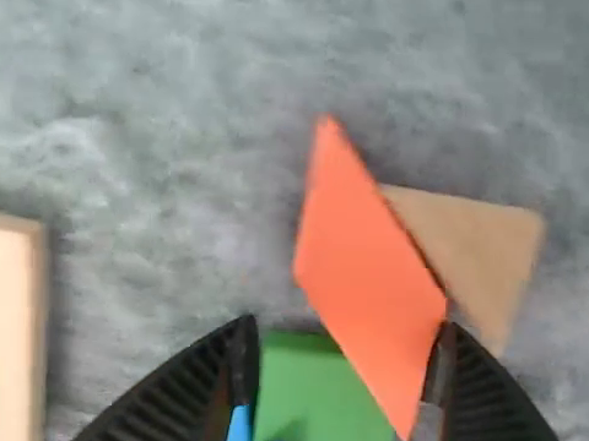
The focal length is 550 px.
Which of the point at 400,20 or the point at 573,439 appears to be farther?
the point at 573,439

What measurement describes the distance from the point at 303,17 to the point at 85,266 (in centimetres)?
7.7

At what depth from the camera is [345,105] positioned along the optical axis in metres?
0.121

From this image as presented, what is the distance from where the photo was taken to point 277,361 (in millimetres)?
134

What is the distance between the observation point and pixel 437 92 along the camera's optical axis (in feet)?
0.391

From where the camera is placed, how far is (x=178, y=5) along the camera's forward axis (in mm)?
115

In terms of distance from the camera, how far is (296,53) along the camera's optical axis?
117mm

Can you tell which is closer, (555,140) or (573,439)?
(555,140)

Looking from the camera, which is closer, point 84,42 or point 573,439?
point 84,42

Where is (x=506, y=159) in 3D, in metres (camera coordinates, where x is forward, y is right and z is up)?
(0.124, 0.047, 0.013)

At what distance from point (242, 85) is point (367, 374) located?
0.072 metres

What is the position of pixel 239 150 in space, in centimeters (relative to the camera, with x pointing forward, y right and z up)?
(12.4, -1.2, 1.6)

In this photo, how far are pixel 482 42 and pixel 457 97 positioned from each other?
12 mm

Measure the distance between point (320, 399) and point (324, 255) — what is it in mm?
39

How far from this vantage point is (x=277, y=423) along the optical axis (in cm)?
13.8

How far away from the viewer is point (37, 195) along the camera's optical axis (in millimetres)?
129

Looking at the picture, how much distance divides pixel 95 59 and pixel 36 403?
0.088 meters

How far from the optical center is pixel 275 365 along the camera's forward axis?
0.134m

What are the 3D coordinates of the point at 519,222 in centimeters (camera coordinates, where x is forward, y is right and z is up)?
(12.5, 5.1, 0.0)

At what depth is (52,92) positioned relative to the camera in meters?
0.121
